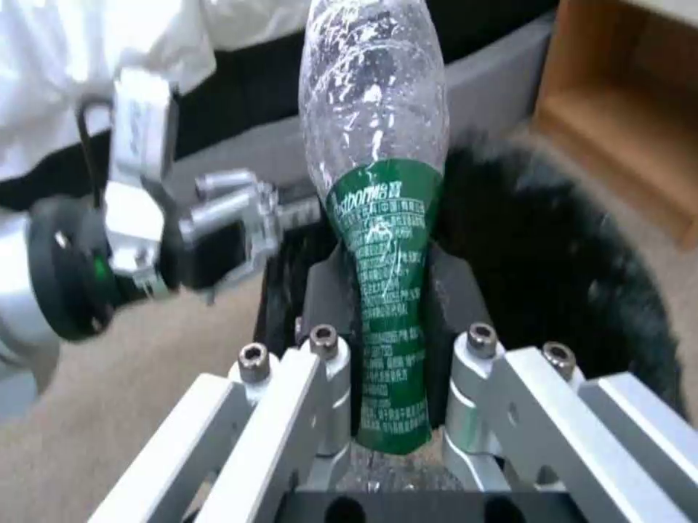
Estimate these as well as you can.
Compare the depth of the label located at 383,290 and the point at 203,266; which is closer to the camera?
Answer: The label located at 383,290.
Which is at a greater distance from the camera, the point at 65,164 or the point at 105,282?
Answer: The point at 65,164.
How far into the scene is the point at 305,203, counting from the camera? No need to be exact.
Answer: 0.26 meters.
